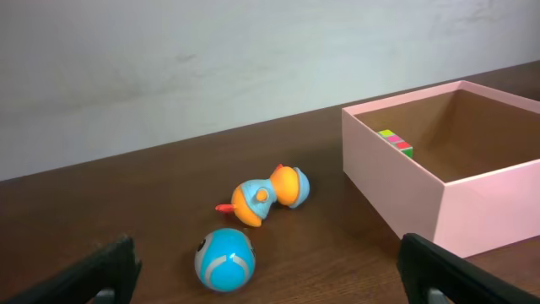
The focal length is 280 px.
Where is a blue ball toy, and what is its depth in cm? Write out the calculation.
Position in the image: (225, 253)
Endpoints: (195, 260), (254, 260)
Size in the image = 254 - 195 = 59 px
True size ≈ 5.6 cm
Distance from the camera = focal length * true size / size in the image = 280 * 5.6 / 59 = 26.6 cm
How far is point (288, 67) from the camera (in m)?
0.589
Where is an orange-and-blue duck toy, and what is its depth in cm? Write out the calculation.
Position in the image: (283, 189)
Endpoints: (235, 213), (304, 176)
Size in the image = sqrt((304 - 235)^2 + (213 - 176)^2) = 78 px
True size ≈ 9.9 cm
Distance from the camera = focal length * true size / size in the image = 280 * 9.9 / 78 = 35.5 cm
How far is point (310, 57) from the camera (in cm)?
58.8
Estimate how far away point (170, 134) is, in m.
0.610
